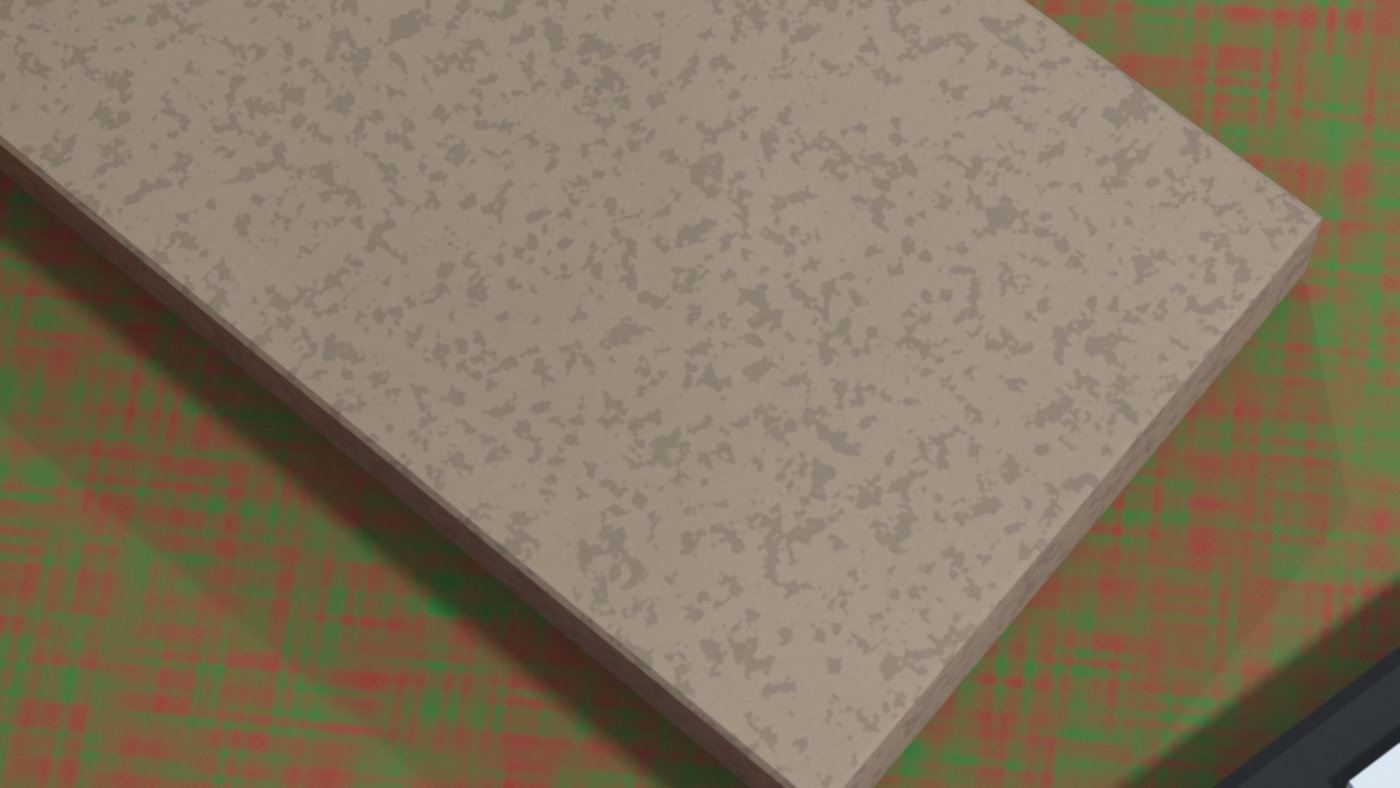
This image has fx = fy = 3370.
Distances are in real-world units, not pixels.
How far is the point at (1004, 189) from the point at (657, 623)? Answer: About 2.7 inches
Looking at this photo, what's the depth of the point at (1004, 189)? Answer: About 16.3 inches
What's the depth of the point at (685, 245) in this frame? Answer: About 16.3 inches
